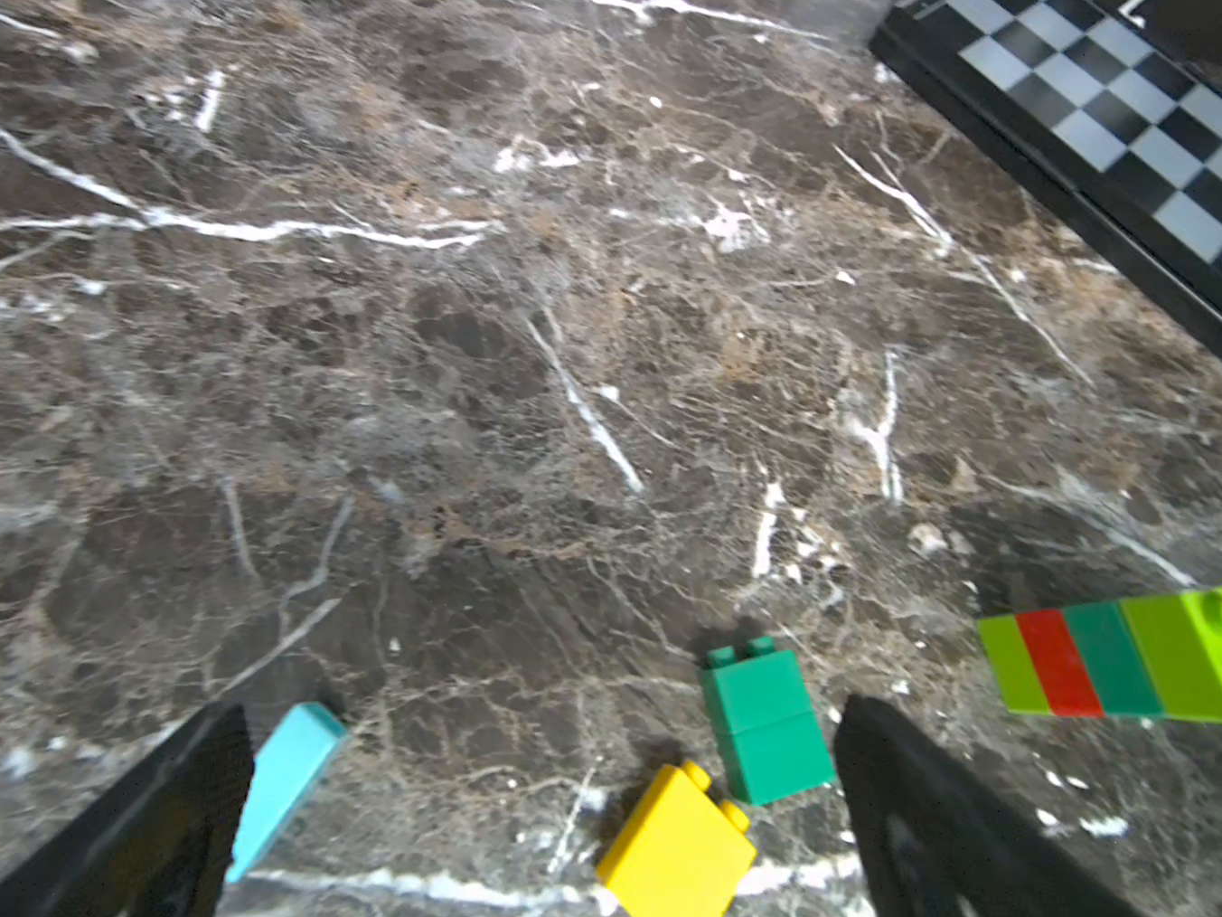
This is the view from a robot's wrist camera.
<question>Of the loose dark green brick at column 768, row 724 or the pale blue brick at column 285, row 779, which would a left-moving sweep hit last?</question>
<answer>The pale blue brick</answer>
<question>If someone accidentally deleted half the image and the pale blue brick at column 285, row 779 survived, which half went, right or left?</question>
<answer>Right</answer>
